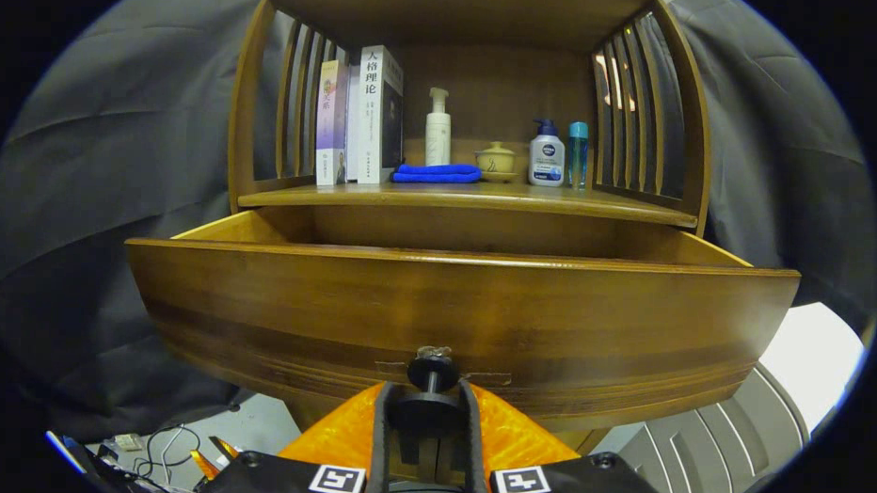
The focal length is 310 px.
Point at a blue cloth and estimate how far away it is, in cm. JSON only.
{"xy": [454, 173], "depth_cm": 44.9}
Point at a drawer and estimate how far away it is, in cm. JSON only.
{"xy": [600, 317], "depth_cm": 13.9}
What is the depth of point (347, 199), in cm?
29.3
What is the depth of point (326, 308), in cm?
15.3
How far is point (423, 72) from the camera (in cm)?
52.0
